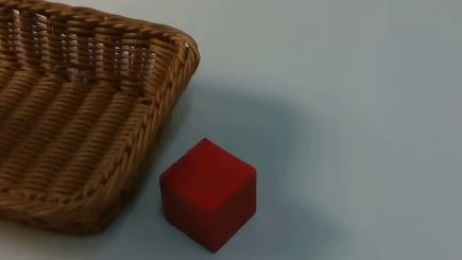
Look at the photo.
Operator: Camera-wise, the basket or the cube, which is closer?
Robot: the cube
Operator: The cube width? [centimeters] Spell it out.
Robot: seven centimetres
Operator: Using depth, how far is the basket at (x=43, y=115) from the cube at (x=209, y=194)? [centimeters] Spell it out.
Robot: nineteen centimetres
